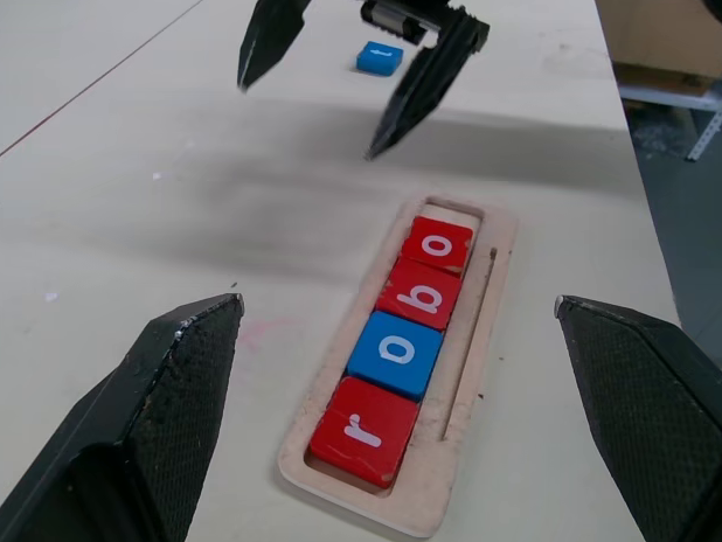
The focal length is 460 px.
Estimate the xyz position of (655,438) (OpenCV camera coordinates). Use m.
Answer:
(0.045, 0.026, 0.069)

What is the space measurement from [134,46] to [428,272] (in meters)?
0.304

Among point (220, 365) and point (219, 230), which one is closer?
point (220, 365)

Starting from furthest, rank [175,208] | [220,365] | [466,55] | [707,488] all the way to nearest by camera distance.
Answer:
1. [175,208]
2. [466,55]
3. [220,365]
4. [707,488]

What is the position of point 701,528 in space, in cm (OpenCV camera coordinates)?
(4.6, 3.5, 6.1)

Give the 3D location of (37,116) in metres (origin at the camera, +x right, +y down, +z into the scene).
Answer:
(-0.202, -0.097, 0.283)

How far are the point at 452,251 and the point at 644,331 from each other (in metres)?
0.150

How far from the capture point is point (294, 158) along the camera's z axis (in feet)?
0.930

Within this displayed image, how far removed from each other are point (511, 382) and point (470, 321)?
31mm

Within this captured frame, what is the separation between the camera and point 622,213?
266mm

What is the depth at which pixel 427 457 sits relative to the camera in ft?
0.533

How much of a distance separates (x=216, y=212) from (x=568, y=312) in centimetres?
19.6

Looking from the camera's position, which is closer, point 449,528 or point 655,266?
point 449,528

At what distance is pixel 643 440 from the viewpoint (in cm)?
7.2

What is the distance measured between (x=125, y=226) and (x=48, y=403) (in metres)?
0.100

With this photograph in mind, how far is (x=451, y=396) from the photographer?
179 millimetres

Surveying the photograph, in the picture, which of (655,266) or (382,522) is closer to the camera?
(382,522)

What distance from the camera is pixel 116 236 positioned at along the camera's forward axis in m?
0.232

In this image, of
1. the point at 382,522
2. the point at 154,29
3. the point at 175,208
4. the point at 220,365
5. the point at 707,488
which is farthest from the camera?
the point at 154,29

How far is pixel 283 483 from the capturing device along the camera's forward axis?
15.7 centimetres

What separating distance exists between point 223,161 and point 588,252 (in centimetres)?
21.3

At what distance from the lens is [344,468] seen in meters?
0.157

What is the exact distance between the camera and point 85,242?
0.750ft
